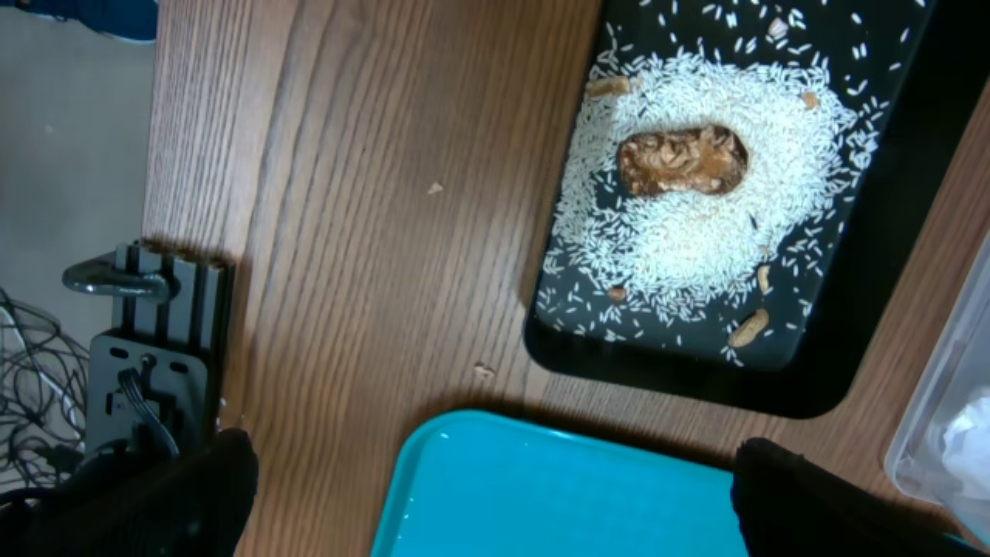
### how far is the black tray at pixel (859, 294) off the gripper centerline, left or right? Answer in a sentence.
The left/right displacement of the black tray at pixel (859, 294) relative to the tool tip is 0.210 m right.

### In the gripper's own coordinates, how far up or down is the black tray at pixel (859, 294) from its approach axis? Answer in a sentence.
In the gripper's own frame, the vertical correction needed to align with the black tray at pixel (859, 294) is 0.062 m down.

